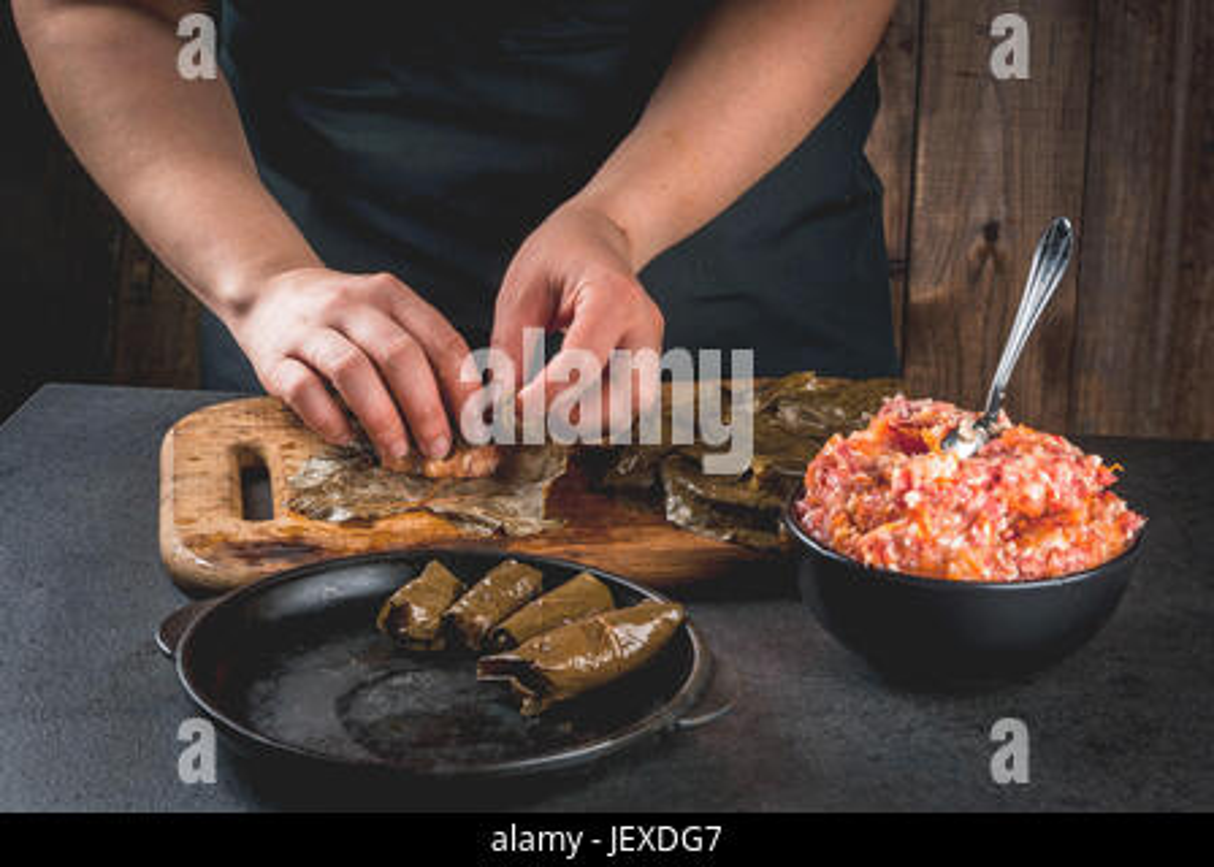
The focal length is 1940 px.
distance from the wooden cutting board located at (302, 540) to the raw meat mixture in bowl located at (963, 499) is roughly 37.3 centimetres
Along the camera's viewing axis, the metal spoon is 95.2 centimetres out.
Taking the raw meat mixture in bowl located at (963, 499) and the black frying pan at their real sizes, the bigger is the black frying pan.
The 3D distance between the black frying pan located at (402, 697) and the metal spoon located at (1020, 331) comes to 35.0 centimetres.
